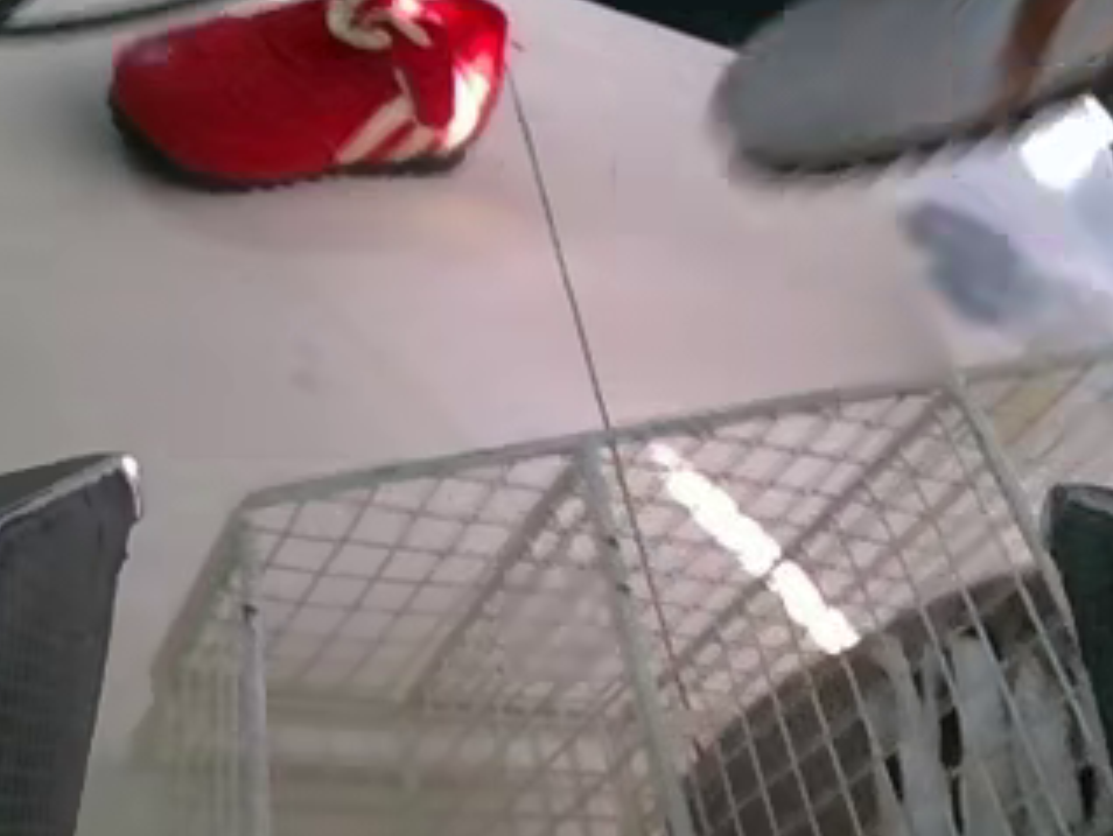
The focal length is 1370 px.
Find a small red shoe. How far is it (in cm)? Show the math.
Pixel: (369, 75)
Endpoints: (304, 0), (319, 175)
Size in the image = sqrt((319 - 304)**2 + (175 - 0)**2) = 176 px
Real size ~ 6.7 cm
Distance = focal length * real size / size in the image = 1370 * 6.7 / 176 = 52.2 cm
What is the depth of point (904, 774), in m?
0.291
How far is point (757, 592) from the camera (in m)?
0.350
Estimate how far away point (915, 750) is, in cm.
29.1
